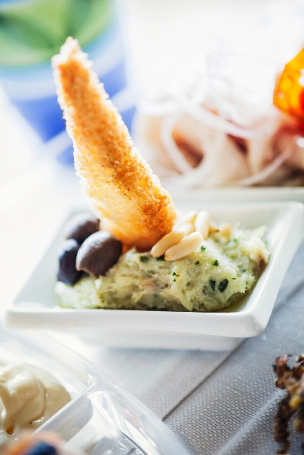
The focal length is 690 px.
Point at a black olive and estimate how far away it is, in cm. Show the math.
Location: (98, 253)
Endpoints: (77, 269), (114, 238)
Span in pixels = sqrt((114 - 77)^2 + (269 - 238)^2) = 48 px
Physical span: about 1.6 cm
Distance = focal length * physical span / span in pixels = 690 * 1.6 / 48 = 23.0 cm
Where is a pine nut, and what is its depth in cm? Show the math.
Location: (184, 247)
Endpoints: (165, 259), (202, 235)
Span in pixels = sqrt((202 - 165)^2 + (259 - 235)^2) = 44 px
Physical span: about 1.4 cm
Distance = focal length * physical span / span in pixels = 690 * 1.4 / 44 = 22.0 cm
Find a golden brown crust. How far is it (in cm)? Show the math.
Location: (109, 156)
Endpoints: (61, 49), (150, 247)
Span in pixels = sqrt((150 - 61)^2 + (247 - 49)^2) = 217 px
Physical span: about 6.8 cm
Distance = focal length * physical span / span in pixels = 690 * 6.8 / 217 = 21.6 cm
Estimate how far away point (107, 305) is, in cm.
22.6
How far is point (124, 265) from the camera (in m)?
0.23
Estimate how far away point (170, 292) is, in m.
0.22
